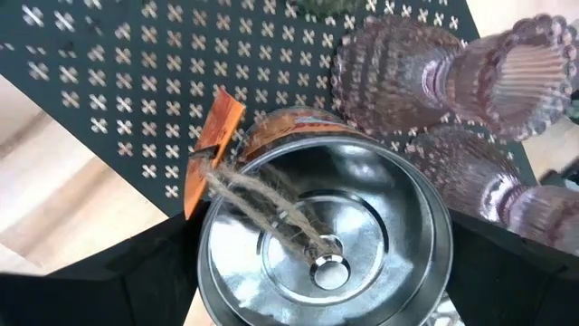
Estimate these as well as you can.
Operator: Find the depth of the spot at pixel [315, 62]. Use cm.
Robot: 16.3 cm
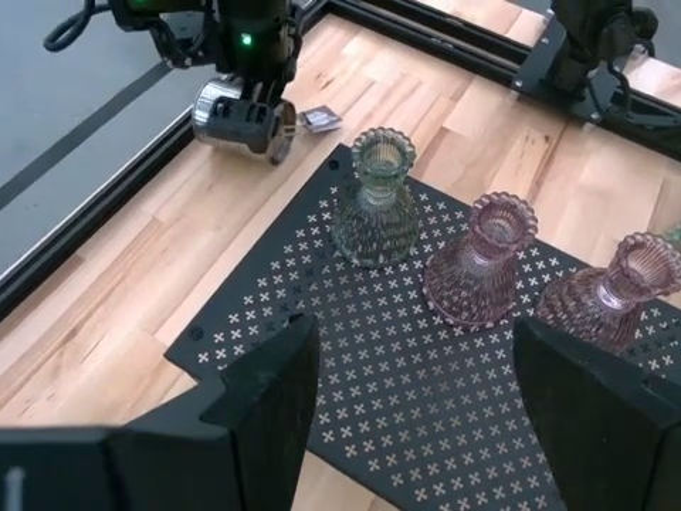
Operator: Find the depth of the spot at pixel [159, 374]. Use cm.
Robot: 43.9 cm
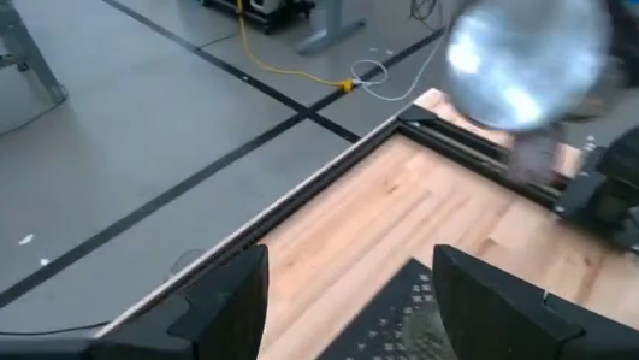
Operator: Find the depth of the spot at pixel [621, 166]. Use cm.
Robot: 49.4 cm
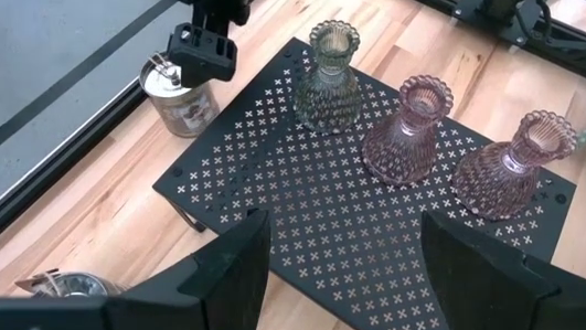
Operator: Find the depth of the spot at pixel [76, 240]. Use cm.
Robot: 44.2 cm
